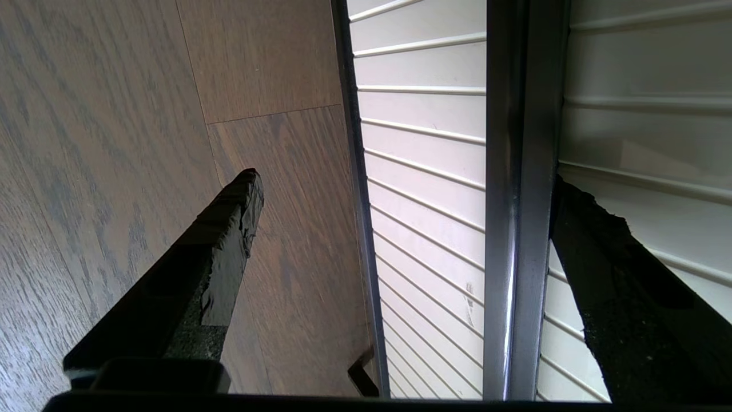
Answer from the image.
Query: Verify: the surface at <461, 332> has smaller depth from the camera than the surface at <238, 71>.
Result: yes
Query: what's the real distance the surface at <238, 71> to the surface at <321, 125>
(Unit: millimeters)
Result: about 89 mm
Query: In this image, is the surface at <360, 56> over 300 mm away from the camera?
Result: no
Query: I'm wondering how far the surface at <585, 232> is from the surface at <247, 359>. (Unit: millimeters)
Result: about 391 mm
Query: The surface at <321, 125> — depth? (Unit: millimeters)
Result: about 364 mm
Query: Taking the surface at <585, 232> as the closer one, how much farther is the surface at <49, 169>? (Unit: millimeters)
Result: about 173 mm
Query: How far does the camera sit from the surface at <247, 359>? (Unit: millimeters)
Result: about 403 mm
